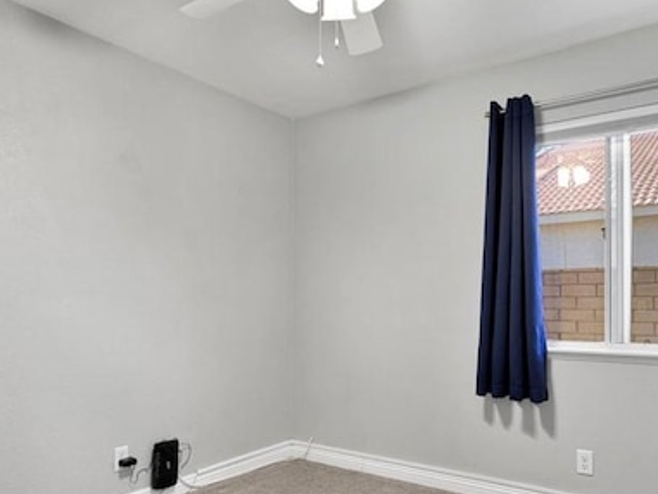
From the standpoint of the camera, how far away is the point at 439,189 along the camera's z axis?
3.28 meters

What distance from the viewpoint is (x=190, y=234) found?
3.26m

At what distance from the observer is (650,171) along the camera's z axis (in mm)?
2723

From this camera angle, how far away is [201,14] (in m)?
2.09

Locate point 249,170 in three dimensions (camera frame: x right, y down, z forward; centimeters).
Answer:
(-51, -49, 367)

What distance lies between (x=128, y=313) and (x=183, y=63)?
138 cm

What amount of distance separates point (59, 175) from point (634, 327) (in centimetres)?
282

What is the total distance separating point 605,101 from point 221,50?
1.93 meters

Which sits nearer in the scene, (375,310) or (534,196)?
(534,196)

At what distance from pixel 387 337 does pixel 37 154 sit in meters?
2.12

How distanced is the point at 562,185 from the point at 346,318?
1.52 m

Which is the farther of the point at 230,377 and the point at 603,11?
the point at 230,377

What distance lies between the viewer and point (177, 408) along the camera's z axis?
3.10 metres

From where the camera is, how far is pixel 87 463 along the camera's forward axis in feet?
8.68

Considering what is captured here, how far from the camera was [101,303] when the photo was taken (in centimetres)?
277

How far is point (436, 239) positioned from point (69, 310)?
197 centimetres

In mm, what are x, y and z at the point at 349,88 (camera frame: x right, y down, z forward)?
(126, -950, 3472)

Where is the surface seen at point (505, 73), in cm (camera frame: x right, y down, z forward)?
(95, -93, 309)

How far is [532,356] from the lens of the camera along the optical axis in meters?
2.76

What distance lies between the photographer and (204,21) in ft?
8.75
